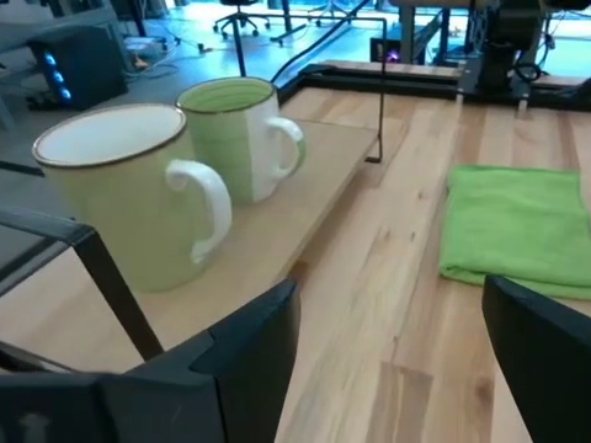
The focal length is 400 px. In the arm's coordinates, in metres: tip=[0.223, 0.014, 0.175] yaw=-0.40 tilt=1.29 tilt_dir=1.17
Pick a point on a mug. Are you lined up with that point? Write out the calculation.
Mug: at (155, 198)
Going straight down, the gripper lands: below the picture
Error right in the picture ≈ -0.141 m
Error up in the picture ≈ 0.147 m
Picture right, in the arm's axes = (cos(yaw), sin(yaw)) = (cos(-0.40), sin(-0.40)) = (0.921, -0.389)
Picture up, in the arm's axes = (-sin(yaw), cos(yaw)) = (0.389, 0.921)
Move = error right × picture right + error up × picture up = -0.141 × (0.921, -0.389) + 0.147 × (0.389, 0.921) = (-0.073, 0.190) m
New position = tip + move = (0.223, 0.014) + (-0.073, 0.190) = (0.150, 0.204) m
Distance to move = √((-0.073)² + 0.190²) = 0.204 m
Lined up (within 0.02 m)? 0.204 ≥ 0.02, so no
